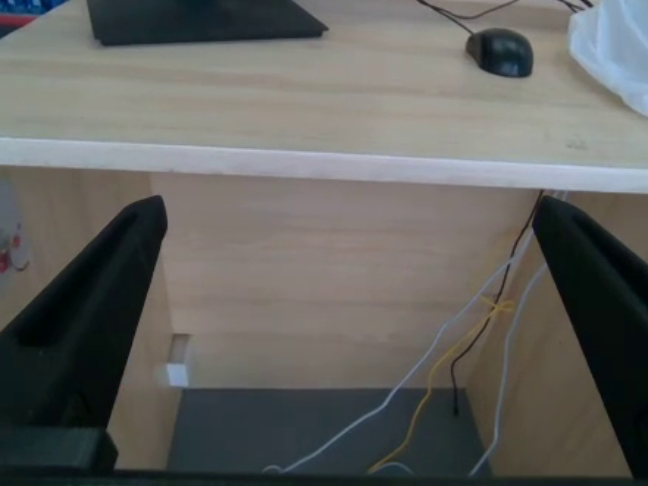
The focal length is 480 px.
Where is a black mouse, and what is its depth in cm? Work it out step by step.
Position in the image: (500, 50)
Opposite edges: (468, 52), (532, 52)
Apparent span = 532 - 468 = 64 px
True span ~ 6.1 cm
Depth = focal length * true span / apparent span = 480 * 6.1 / 64 = 45.8 cm
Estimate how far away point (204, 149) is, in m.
0.283
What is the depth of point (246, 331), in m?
1.112
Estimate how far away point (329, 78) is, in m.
0.404
